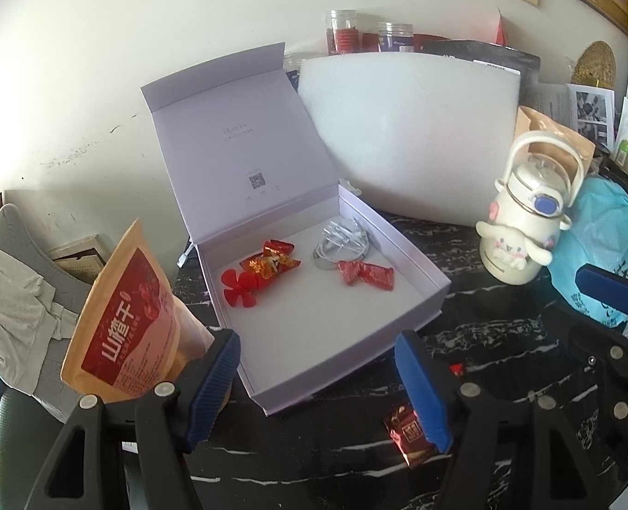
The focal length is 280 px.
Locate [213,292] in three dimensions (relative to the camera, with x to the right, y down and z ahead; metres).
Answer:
(-0.116, 0.043, 0.309)

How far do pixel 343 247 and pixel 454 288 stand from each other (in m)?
0.154

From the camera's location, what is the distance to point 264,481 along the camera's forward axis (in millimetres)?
197

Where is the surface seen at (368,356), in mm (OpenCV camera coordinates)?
(55, 104, 271)

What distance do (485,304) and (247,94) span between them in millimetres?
443

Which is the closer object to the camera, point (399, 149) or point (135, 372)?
point (135, 372)

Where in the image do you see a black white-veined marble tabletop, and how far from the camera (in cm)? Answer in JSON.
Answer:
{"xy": [328, 480], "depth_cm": 19.4}

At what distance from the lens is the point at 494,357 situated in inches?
9.85

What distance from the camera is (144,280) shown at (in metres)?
0.193

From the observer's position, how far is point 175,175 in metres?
0.343

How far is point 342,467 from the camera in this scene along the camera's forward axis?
20.2 centimetres

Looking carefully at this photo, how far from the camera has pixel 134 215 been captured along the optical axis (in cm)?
65.8

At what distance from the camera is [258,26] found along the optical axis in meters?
0.397

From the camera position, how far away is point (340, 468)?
0.202 m

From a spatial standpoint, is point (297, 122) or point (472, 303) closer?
point (472, 303)

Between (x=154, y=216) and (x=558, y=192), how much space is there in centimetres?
82.2

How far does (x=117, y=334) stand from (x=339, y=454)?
0.211 m
